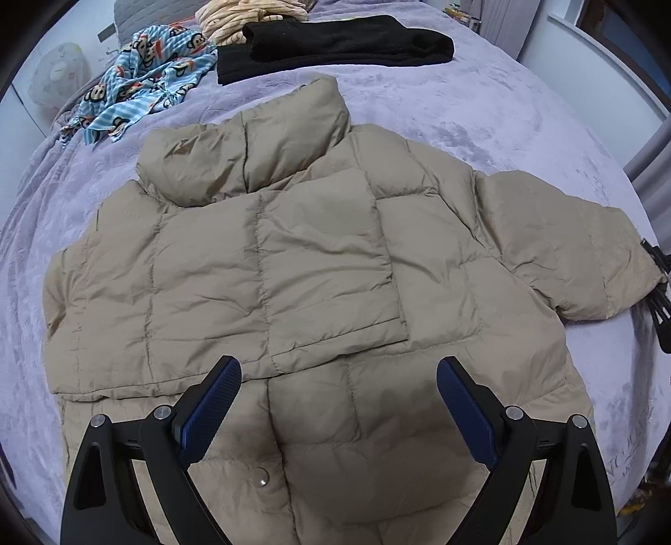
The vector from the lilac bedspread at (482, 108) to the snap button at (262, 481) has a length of 535 millimetres.
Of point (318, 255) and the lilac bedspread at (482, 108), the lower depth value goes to point (318, 255).
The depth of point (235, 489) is 129 millimetres.
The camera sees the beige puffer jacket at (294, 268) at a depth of 187 millimetres.
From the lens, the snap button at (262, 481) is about 136 millimetres away.
